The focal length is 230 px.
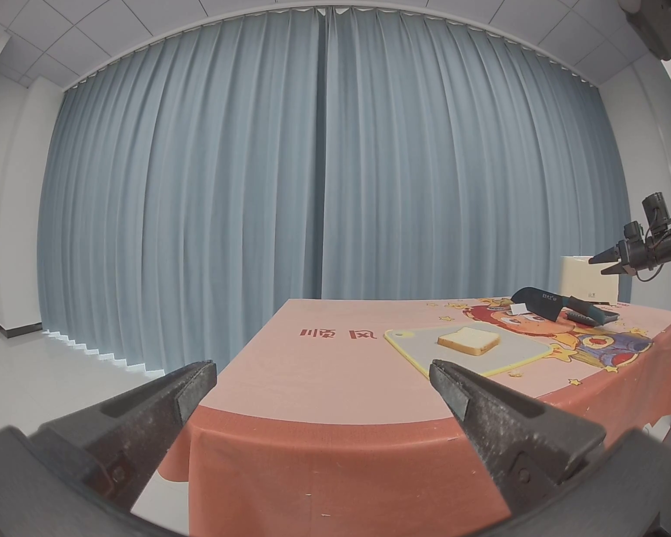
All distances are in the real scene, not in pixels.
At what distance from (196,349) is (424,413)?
58.47 inches

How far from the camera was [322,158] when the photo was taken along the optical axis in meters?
1.181

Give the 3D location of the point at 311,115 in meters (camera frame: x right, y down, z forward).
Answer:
(-0.125, -0.896, 1.150)

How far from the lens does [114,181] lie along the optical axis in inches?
45.29

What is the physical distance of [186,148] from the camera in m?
1.161

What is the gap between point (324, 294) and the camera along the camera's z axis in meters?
1.186

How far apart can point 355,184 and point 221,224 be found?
0.816 m

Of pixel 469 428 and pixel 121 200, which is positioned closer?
pixel 469 428

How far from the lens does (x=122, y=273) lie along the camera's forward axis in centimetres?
119.1

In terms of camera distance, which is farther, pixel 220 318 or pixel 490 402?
pixel 220 318

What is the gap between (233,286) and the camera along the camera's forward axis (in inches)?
48.35

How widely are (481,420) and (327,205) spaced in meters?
1.171

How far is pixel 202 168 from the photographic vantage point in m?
1.187

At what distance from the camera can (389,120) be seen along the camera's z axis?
3.895 feet

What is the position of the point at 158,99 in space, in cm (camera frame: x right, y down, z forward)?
(-131.8, -127.9, 112.4)

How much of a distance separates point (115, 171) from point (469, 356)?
7.258ft
